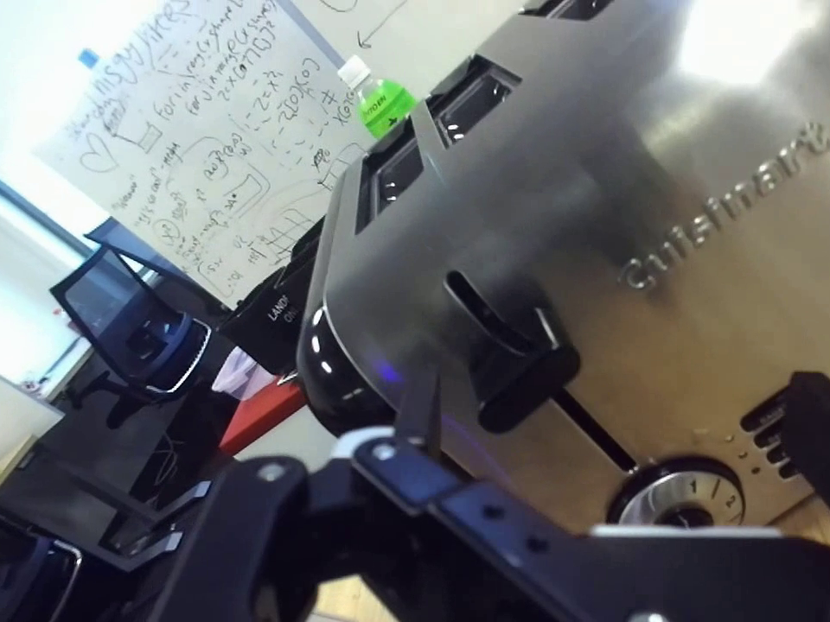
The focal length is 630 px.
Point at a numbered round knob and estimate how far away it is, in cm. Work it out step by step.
Pixel: (678, 493)
Edges: (620, 488), (743, 493)
Size in pixels = sqrt((743 - 620)^2 + (493 - 488)^2) = 123 px
Real size ≈ 4.3 cm
Distance = focal length * real size / size in pixels = 630 * 4.3 / 123 = 22.0 cm
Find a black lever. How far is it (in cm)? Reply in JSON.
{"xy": [526, 381], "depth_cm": 17.7}
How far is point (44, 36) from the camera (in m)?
2.481
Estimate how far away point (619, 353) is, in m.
0.193
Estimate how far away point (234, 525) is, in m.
0.094
